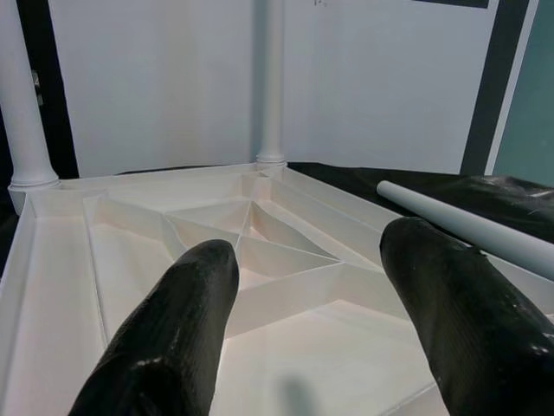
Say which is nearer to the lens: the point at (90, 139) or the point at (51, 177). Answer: The point at (51, 177).
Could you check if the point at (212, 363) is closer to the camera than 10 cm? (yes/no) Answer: Yes.
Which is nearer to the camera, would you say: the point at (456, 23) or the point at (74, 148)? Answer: The point at (74, 148).
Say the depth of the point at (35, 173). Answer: 42.1 cm.
